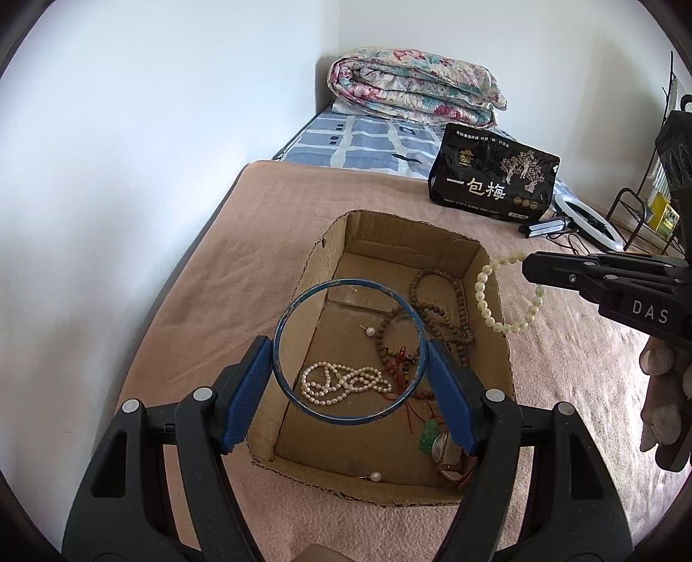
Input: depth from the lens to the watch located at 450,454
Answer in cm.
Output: Depth: 16 cm.
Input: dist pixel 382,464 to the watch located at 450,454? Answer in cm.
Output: Straight line: 5 cm.
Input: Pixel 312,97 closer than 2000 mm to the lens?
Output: yes
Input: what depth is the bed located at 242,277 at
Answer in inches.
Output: It's roughly 12 in from the lens.
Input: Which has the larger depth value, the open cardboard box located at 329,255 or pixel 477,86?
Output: Pixel 477,86 is the more distant one.
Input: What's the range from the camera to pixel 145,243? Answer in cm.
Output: Somewhere near 24 cm.
